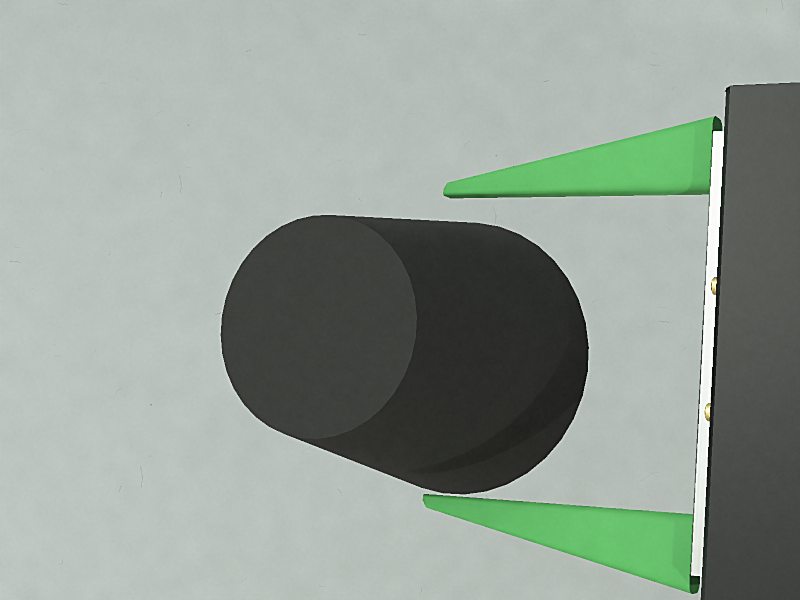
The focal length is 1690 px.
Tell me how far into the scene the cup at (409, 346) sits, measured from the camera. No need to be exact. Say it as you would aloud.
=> forty-five centimetres
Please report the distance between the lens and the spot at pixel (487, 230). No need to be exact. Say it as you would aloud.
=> fifty-three centimetres
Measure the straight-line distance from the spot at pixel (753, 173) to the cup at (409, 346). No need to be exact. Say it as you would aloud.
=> ten centimetres
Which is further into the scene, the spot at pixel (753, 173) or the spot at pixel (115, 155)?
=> the spot at pixel (115, 155)
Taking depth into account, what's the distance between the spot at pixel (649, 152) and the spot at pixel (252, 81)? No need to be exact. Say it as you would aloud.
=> one hundred forty-nine centimetres
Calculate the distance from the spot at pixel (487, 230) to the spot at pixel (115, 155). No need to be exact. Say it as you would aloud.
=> one hundred thirty-eight centimetres
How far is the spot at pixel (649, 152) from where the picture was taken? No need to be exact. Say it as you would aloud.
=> forty-eight centimetres
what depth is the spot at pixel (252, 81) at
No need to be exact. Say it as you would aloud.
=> one hundred ninety-three centimetres
